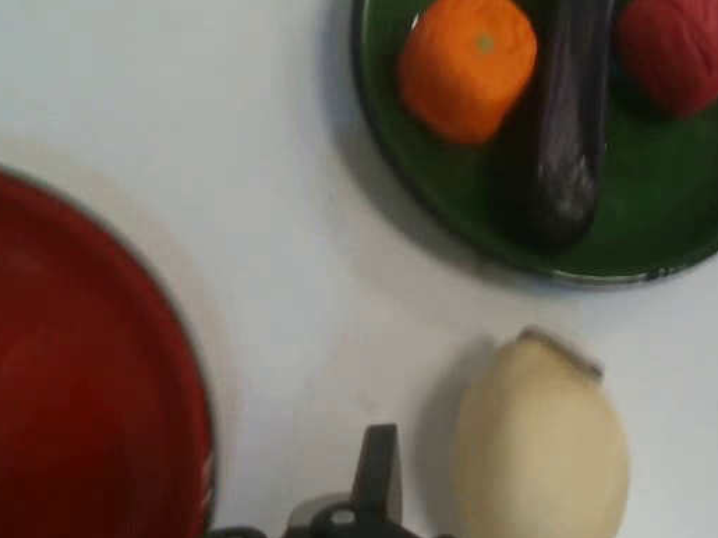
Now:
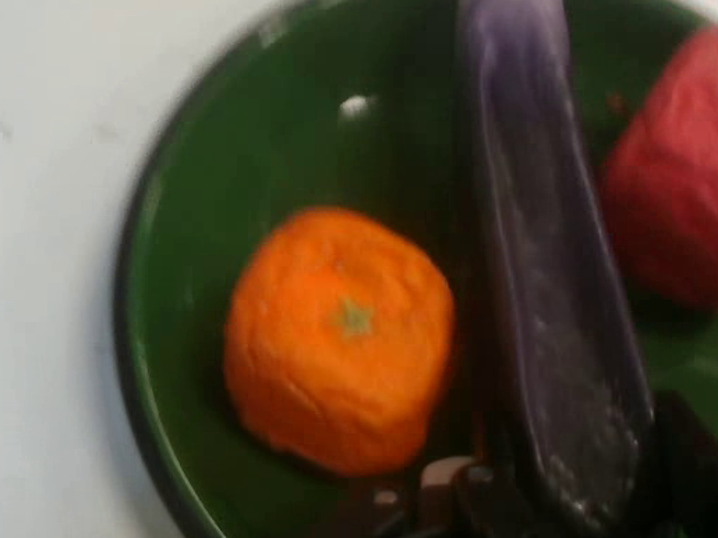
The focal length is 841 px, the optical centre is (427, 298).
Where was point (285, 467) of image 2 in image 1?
[415, 125]
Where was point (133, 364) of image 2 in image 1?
[361, 37]
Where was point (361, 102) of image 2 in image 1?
out of view
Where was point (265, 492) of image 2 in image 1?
[403, 134]
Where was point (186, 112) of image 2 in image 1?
out of view
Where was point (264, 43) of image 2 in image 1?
out of view
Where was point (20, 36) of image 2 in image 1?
out of view
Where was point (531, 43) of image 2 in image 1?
out of view
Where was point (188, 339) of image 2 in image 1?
[383, 37]
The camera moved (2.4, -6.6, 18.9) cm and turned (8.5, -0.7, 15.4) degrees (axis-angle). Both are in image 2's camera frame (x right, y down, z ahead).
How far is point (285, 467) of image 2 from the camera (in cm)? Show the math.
In image 1: (415, 125)
Lens distortion: small
Without the rotation = (415, 125) rotated by (-8.5, 0.7, -15.4) degrees = (397, 258)
Parallax in y = 258 - 467 = -209 px
Pixels from centre = 258 - 298 = -40 px
Depth = (focal length * move down - pixels from centre * move ahead) / parallax = (841 * (-6.6) - (-40) * 18.9) / (-209) = (-5550.6 - (-756)) / (-209) = -4794.6 / (-209) = 22.9 cm
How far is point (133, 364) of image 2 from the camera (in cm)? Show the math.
In image 1: (361, 37)
Lens distortion: small
Without the rotation = (361, 37) rotated by (-8.5, 0.7, -15.4) degrees = (325, 192)
Parallax in x = 325 - 133 = 192 px
Pixels from centre = 325 - 427 = -102 px
Depth = (focal length * move right - pixels from centre * move ahead) / parallax = (841 * 2.4 - (-102) * 18.9) / 192 = (2018.4 - (-1927.8)) / 192 = 3946.2 / 192 = 20.6 cm
